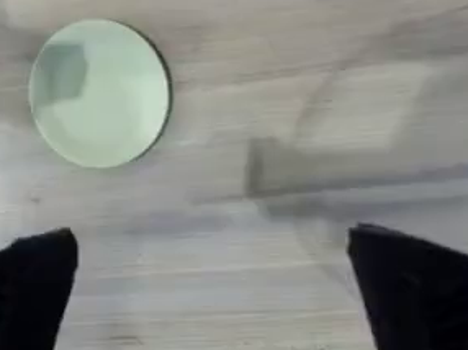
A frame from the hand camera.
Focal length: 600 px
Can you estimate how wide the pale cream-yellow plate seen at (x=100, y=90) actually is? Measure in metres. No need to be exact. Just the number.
0.12
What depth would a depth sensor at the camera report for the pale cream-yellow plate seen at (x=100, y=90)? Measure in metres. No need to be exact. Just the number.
0.47
